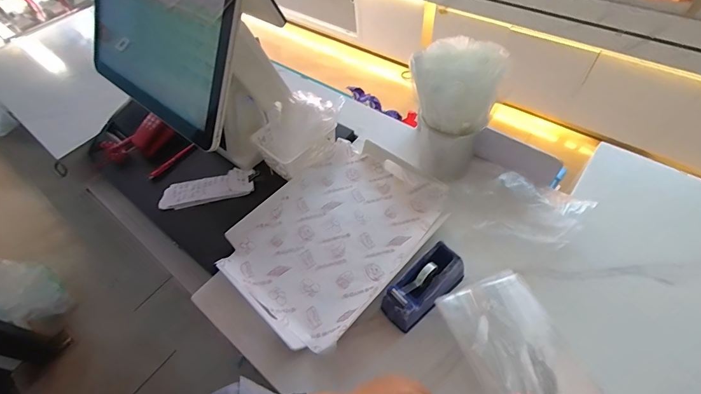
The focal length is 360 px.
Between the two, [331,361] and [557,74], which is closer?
[331,361]

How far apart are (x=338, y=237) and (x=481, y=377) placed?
30.8 centimetres

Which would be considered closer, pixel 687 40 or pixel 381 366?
pixel 381 366

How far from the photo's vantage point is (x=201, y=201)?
711 millimetres

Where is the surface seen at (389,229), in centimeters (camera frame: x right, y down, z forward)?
(7.1, 5.9, 65.5)

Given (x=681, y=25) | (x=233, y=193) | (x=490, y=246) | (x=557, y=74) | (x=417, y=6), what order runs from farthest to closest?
(x=417, y=6) > (x=557, y=74) > (x=681, y=25) > (x=233, y=193) > (x=490, y=246)

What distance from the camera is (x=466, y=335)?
19.69 inches

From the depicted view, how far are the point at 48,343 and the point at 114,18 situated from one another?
59.01 inches

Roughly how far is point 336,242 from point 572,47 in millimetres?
1653

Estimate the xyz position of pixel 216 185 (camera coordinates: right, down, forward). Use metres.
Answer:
(-0.275, -0.023, 0.719)

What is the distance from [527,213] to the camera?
2.007ft

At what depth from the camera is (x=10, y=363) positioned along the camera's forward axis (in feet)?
4.417

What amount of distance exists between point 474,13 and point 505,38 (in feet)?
0.651

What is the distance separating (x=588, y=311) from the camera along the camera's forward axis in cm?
56.5

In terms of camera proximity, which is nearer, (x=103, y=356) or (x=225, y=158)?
(x=225, y=158)

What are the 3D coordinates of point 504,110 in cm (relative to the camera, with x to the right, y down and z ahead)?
(88.4, -49.7, 207.2)

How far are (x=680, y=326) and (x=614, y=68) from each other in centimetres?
149.2

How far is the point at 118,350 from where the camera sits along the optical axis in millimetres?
1424

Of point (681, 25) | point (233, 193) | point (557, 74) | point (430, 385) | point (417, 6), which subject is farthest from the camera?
point (417, 6)

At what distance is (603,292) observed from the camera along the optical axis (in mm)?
565

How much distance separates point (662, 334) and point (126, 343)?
169.9cm

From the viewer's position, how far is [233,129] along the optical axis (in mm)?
740

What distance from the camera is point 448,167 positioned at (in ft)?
2.227
